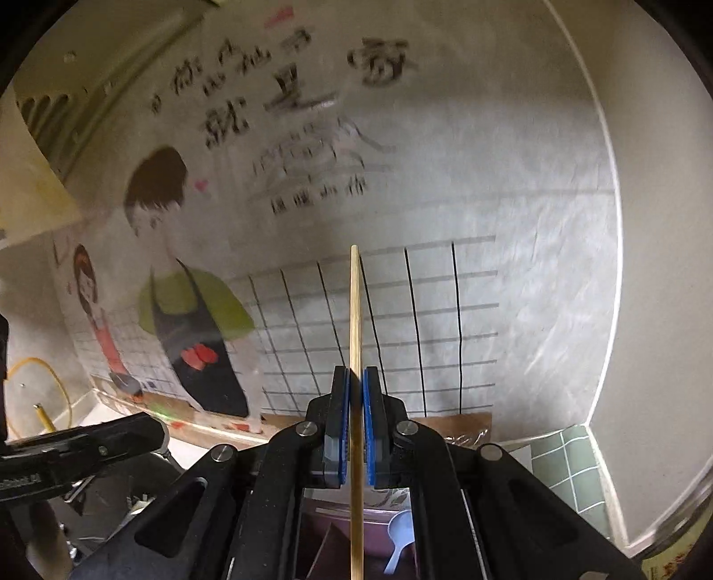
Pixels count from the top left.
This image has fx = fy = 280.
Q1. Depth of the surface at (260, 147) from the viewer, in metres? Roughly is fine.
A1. 0.22 m

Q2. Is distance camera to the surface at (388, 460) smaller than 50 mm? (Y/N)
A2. N

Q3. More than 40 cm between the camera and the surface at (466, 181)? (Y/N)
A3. N

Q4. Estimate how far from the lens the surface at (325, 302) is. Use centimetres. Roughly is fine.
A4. 27 cm

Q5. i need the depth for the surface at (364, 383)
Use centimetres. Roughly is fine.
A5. 11 cm

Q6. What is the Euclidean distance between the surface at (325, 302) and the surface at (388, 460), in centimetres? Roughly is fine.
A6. 20 cm

